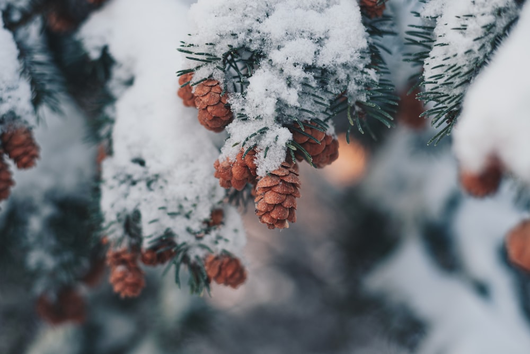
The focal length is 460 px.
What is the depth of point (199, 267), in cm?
32.1
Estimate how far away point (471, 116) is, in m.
0.26
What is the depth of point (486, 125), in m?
0.25
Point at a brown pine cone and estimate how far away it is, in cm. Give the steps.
Location: (278, 196)
Endpoints: (270, 228), (289, 156)
Span in pixels = √((289 - 270)² + (228 - 156)²) = 74 px
True span ≈ 4.0 cm
Distance = focal length · true span / span in pixels = 460 · 4.0 / 74 = 24.9 cm
